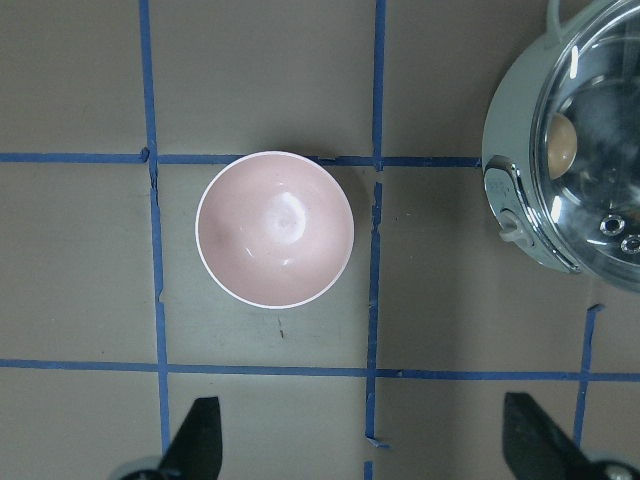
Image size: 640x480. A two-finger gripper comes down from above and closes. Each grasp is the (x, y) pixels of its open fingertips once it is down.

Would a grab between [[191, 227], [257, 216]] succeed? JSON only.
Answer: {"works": true}

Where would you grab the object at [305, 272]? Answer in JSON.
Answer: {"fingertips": [[212, 171], [269, 219]]}

